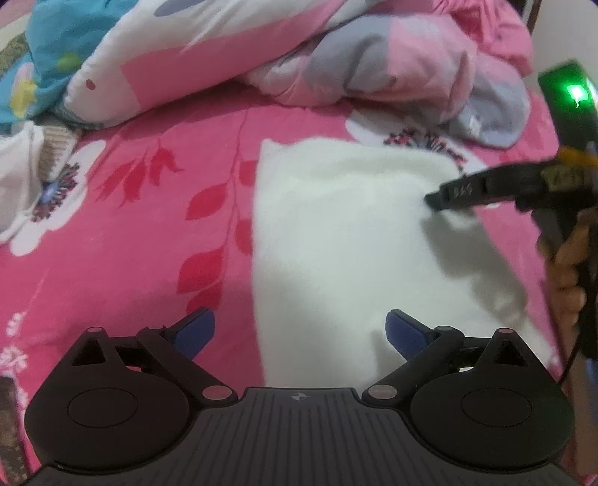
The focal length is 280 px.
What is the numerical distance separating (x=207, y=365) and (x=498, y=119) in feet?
1.734

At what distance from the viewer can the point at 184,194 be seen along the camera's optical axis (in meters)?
0.309

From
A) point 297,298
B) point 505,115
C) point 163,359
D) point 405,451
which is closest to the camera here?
point 405,451

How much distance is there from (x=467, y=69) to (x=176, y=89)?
1.348ft

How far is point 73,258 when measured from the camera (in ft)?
0.865

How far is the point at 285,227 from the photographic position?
0.770 feet

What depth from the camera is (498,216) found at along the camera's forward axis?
0.957 feet

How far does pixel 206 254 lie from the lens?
0.883 ft

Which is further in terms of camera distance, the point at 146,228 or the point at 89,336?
the point at 146,228

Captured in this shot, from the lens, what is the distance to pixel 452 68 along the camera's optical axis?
0.256 m

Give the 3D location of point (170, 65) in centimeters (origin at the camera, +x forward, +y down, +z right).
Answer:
(28.6, -24.2, -17.3)

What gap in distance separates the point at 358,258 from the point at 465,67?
0.300 metres

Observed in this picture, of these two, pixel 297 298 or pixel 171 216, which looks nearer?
pixel 297 298

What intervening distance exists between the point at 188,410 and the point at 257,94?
45.9cm

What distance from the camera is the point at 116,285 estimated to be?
0.815ft

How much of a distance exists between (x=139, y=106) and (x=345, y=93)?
0.318m

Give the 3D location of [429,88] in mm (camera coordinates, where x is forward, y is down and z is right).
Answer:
(278, -195, 161)

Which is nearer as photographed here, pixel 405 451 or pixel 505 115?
pixel 405 451

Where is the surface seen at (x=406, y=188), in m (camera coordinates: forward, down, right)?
(0.245, -0.054, 0.101)

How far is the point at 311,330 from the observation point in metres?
0.176

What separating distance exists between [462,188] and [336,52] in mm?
249

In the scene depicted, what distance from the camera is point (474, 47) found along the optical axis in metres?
0.274

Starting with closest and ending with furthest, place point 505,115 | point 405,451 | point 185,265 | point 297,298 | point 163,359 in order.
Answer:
point 405,451 < point 163,359 < point 297,298 < point 185,265 < point 505,115
